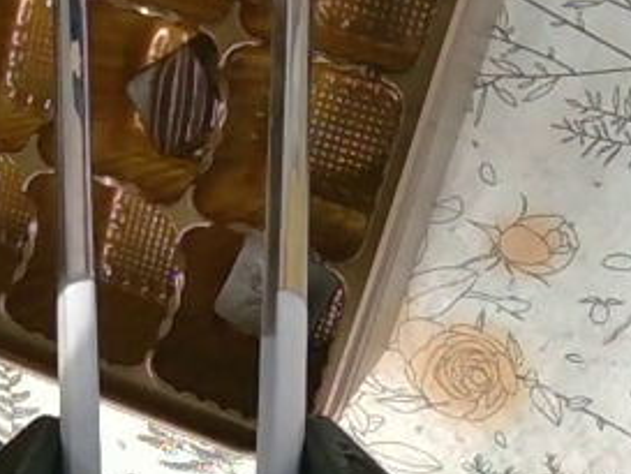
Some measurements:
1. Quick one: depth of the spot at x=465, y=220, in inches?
10.7 in.
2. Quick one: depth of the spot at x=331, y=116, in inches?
10.4 in.
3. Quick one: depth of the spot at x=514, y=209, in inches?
10.6 in.
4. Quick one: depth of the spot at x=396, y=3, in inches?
10.3 in.
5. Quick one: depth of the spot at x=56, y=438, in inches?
5.0 in.
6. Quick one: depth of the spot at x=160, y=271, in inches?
10.3 in.
